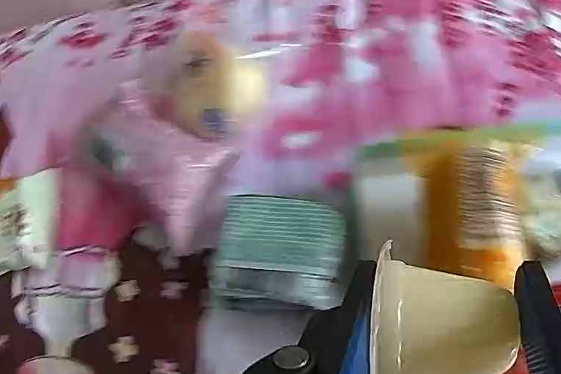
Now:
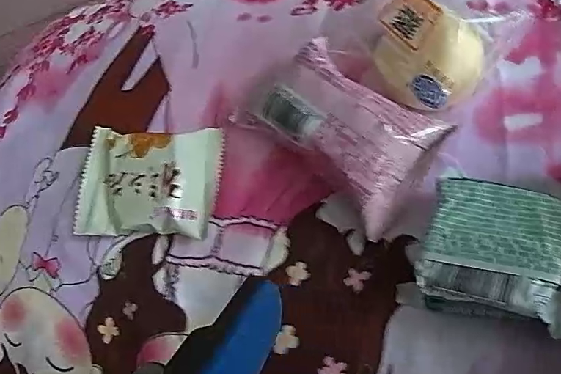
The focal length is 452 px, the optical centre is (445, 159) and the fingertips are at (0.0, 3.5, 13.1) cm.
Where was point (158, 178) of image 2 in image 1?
[9, 219]
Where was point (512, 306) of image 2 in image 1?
[293, 298]
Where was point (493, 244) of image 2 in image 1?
[273, 248]
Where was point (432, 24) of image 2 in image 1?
[214, 63]
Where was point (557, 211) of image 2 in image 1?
[324, 215]
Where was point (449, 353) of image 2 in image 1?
[256, 344]
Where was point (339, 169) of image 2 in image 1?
[146, 197]
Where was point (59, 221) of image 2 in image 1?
out of view
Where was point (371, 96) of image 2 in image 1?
[169, 131]
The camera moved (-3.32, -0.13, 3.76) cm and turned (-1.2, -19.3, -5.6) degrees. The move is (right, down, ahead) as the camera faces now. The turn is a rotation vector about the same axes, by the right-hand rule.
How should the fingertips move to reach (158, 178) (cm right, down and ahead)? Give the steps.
Same point in image 1: (9, 219)
Lens distortion: too large to triangulate
Depth ≈ 19.6 cm
Right of the camera ≈ -14.5 cm
Down from the camera ≈ 1.0 cm
From the fingertips = (right, down, depth) - fingertips = (-14.5, 1.0, 19.6) - (0.0, 3.5, 13.1) = (-14.5, -2.5, 6.5) cm
Between the fingers? no
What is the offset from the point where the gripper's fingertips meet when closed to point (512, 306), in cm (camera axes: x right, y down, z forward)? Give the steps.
Same point in image 1: (293, 298)
Lens distortion: too large to triangulate
Depth ≈ 15.9 cm
Right of the camera ≈ 2.5 cm
Down from the camera ≈ 5.4 cm
From the fingertips = (right, down, depth) - fingertips = (2.5, 5.4, 15.9) - (0.0, 3.5, 13.1) = (2.5, 1.9, 2.8) cm
Between the fingers? no
